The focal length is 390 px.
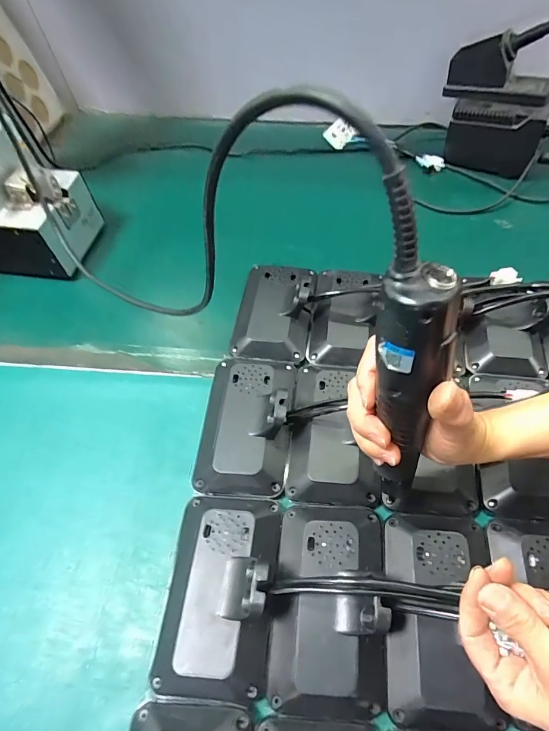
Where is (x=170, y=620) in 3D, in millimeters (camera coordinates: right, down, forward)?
(-87, 220, 316)

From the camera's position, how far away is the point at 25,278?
0.59 metres

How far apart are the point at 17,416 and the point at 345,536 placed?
14.62 inches

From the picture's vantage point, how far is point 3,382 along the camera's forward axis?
0.48 meters

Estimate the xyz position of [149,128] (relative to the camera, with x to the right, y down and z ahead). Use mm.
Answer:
(-215, -413, 792)

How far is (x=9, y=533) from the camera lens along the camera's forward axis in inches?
14.83

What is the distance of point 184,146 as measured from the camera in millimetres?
777

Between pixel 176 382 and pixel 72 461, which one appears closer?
pixel 72 461

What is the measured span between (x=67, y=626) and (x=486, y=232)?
2.366 feet

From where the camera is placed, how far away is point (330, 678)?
0.860 feet

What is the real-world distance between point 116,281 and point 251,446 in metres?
0.39

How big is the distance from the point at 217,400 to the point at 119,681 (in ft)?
0.86

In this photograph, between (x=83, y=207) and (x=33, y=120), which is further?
(x=33, y=120)

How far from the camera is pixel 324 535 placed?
323mm

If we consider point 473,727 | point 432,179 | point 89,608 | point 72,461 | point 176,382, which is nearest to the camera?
point 473,727

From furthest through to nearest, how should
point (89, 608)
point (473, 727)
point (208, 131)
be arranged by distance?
point (208, 131), point (89, 608), point (473, 727)

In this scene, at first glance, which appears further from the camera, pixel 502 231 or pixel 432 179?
pixel 432 179

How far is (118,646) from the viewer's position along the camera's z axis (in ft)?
1.02

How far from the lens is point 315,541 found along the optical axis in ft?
1.05

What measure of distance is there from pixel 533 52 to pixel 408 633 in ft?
2.56

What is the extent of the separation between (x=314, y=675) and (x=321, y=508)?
0.13 metres

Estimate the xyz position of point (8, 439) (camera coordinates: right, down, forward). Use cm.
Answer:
(-27.5, 8.4, 43.2)

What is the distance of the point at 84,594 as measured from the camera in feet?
1.12
